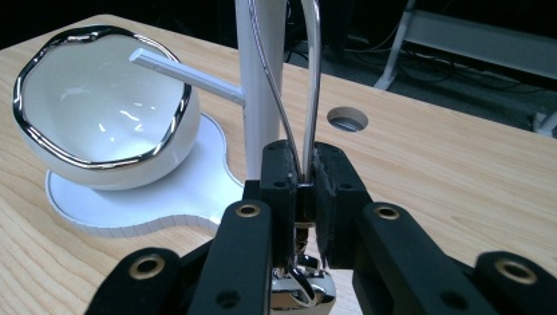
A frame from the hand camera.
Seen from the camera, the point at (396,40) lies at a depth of 58.1 inches.
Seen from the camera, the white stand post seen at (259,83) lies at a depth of 5.2 inches.
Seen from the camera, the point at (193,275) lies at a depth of 2.6 inches.
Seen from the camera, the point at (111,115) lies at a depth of 10.8 inches.
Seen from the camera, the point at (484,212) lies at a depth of 10.4 inches.
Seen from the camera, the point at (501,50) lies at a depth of 50.5 inches.
